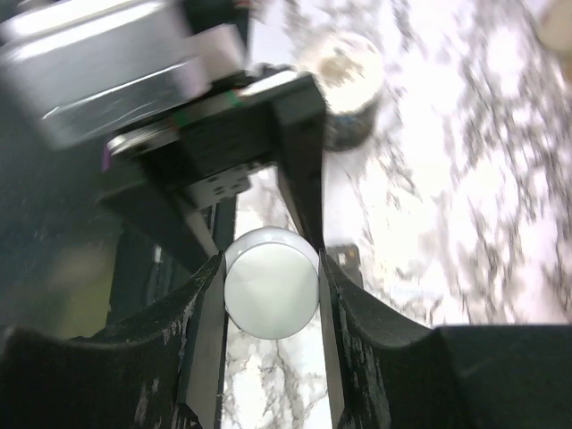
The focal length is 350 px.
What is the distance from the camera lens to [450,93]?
456mm

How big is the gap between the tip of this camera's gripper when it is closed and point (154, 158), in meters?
0.070

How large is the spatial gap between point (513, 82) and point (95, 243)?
591mm

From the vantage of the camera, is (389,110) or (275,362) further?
(389,110)

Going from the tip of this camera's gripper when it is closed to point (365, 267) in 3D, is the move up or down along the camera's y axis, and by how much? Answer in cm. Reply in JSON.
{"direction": "down", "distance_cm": 4.1}

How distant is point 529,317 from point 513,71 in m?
0.308

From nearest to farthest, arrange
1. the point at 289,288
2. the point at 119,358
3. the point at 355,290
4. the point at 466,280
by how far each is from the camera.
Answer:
the point at 119,358 → the point at 355,290 → the point at 289,288 → the point at 466,280

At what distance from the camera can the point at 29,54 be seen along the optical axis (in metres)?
0.074

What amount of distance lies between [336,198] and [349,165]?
0.154ft

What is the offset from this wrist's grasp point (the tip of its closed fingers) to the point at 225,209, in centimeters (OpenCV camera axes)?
(-7.6, -2.9, 31.2)

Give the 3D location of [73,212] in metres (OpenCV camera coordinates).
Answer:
(-0.303, -0.006, 0.491)

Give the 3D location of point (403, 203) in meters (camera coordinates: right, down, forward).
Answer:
(0.140, -0.016, 0.428)

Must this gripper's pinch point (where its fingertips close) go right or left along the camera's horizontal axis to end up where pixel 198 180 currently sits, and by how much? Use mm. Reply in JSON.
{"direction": "left", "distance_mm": 41}

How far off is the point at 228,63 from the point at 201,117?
23 millimetres

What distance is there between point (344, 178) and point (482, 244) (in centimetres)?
17.8

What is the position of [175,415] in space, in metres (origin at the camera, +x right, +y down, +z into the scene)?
(-0.023, 0.041, 0.072)

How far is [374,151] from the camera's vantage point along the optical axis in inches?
17.72

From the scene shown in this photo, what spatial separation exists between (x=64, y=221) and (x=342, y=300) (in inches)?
20.30

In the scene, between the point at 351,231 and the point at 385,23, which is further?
the point at 385,23

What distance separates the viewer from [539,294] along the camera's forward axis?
38.0 cm

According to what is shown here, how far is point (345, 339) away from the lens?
0.214 ft

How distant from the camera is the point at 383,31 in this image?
0.493 metres

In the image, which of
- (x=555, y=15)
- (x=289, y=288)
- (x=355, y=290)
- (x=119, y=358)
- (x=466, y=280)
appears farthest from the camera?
(x=555, y=15)

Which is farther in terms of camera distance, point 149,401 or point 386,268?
point 386,268

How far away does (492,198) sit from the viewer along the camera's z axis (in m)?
0.413

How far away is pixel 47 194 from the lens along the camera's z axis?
50.5cm

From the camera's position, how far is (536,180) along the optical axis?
41.1 centimetres
